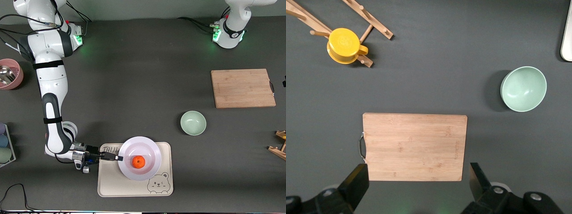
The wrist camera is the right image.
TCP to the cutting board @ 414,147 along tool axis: 15.7 in
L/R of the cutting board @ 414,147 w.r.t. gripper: Left
